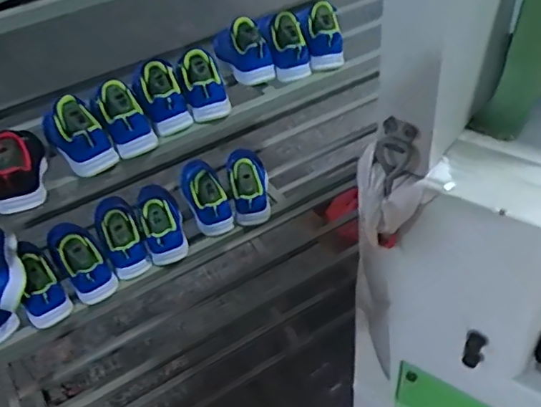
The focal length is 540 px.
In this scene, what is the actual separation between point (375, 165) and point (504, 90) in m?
0.130

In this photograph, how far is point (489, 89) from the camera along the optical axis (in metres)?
0.417

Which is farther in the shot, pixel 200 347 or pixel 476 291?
pixel 200 347

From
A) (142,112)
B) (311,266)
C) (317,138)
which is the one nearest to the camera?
(142,112)

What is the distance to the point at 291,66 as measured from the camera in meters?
0.871

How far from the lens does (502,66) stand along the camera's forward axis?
420 millimetres

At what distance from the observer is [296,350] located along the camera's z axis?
1.324 meters

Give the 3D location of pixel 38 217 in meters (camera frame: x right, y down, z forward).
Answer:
(-0.460, 0.028, 1.067)

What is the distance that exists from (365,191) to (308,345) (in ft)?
3.279

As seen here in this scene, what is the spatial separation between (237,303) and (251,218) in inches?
22.73

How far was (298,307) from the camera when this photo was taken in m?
1.377

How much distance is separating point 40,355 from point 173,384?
0.448 meters

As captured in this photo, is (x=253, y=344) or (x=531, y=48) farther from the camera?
(x=253, y=344)

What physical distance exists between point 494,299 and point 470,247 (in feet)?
0.169

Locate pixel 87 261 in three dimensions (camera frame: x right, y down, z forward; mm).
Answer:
(-296, 93, 872)

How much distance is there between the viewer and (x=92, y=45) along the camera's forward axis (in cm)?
110.8

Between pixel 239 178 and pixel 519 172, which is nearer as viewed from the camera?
pixel 519 172

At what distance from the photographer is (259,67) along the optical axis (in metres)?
0.856

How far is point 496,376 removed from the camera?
441 mm

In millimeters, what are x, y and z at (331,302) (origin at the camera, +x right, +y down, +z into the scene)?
(154, 248, 1355)

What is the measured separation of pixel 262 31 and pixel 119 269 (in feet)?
1.488

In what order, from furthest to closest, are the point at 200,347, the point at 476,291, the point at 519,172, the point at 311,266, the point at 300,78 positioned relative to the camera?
the point at 311,266 > the point at 200,347 > the point at 300,78 > the point at 476,291 > the point at 519,172

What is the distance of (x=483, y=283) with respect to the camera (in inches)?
15.86
